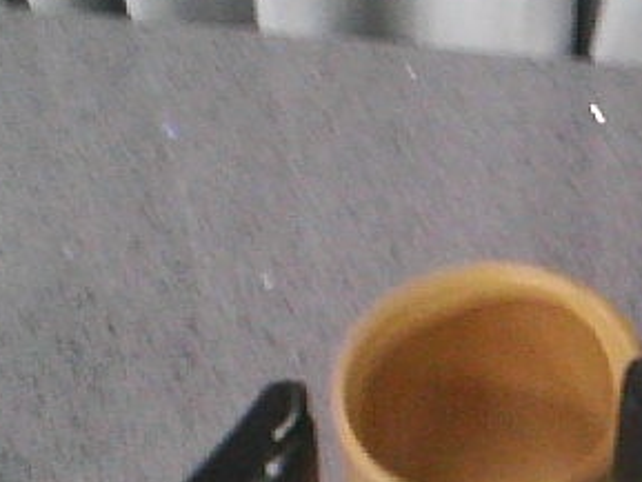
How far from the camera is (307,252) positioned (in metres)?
0.509

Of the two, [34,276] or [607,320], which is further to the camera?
[34,276]

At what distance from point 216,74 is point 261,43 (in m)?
0.037

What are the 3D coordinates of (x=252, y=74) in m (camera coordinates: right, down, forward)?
(-0.039, -0.094, 0.619)

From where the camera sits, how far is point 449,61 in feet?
2.001

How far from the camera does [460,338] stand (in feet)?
1.031

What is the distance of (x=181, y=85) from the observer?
616 mm

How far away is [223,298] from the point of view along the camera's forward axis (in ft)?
1.620

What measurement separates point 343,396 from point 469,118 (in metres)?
0.312

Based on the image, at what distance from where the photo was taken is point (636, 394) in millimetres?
105

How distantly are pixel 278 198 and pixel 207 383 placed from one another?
0.113 metres

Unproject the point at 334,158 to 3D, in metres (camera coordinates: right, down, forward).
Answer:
(0.007, -0.042, 0.557)

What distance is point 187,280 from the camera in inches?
19.86

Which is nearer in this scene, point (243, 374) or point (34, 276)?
point (243, 374)

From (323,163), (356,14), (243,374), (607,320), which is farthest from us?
(356,14)

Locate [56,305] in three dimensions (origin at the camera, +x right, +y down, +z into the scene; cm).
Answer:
(-11.4, 2.7, 50.2)

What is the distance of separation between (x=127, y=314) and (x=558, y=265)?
0.190 metres

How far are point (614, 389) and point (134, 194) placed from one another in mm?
332

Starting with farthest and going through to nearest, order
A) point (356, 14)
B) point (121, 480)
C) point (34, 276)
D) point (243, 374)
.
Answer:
point (356, 14), point (34, 276), point (243, 374), point (121, 480)

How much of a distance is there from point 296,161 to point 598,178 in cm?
15.2

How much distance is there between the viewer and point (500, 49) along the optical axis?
2.041 ft

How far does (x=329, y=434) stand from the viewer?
1.423 ft

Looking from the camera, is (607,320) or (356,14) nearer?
(607,320)
